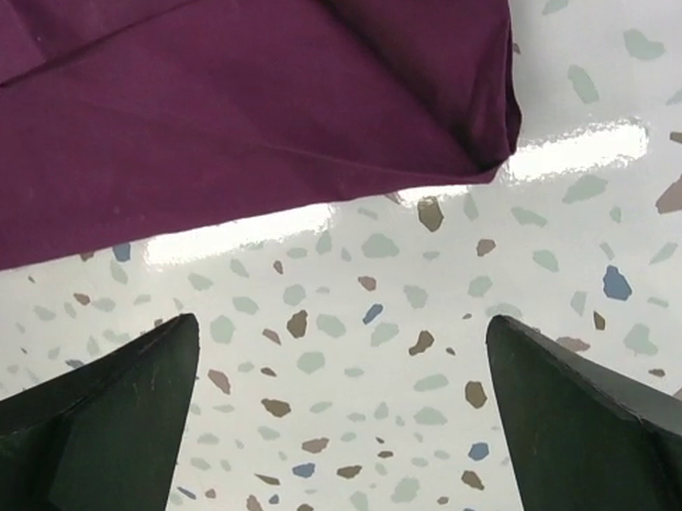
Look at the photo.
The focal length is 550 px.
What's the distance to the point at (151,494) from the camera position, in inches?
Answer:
From where the picture was taken, the point at (151,494) is about 4.4 inches away.
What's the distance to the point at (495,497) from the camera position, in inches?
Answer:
From where the picture was taken, the point at (495,497) is about 14.2 inches away.
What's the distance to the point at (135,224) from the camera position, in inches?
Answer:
From where the picture was taken, the point at (135,224) is about 12.5 inches away.
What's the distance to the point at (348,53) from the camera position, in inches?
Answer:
From where the picture was taken, the point at (348,53) is about 9.3 inches away.
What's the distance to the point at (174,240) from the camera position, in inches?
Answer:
From where the picture was taken, the point at (174,240) is about 12.6 inches away.
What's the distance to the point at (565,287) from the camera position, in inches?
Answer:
From where the picture was taken, the point at (565,287) is about 11.3 inches away.
